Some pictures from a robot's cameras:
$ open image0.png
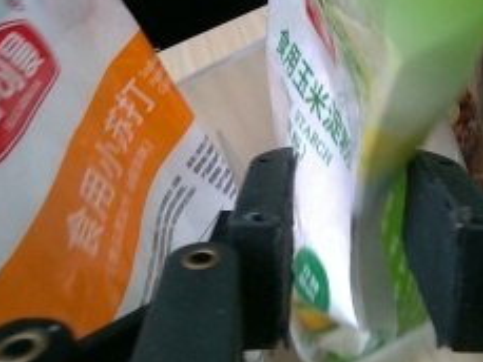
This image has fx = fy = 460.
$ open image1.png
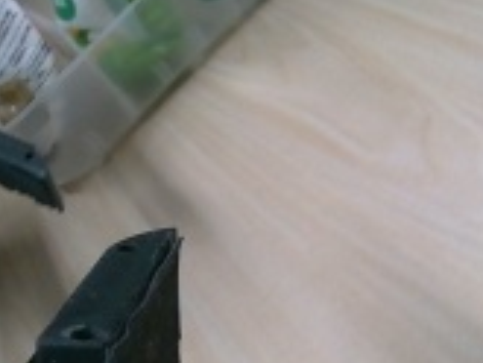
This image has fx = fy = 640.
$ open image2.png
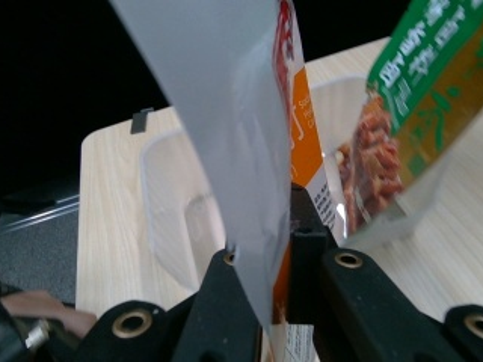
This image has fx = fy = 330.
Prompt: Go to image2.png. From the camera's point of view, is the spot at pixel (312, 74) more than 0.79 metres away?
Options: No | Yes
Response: No

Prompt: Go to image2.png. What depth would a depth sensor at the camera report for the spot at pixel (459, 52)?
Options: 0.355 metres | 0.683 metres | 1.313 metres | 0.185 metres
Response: 0.185 metres

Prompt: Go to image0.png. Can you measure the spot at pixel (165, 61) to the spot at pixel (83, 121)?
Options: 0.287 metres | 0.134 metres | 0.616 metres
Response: 0.287 metres

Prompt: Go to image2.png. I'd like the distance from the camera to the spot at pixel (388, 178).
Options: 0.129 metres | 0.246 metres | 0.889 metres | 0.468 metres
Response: 0.246 metres

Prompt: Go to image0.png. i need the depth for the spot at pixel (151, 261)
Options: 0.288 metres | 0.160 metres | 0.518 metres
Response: 0.160 metres

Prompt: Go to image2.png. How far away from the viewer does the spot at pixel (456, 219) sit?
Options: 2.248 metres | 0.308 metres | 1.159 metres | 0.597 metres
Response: 0.308 metres

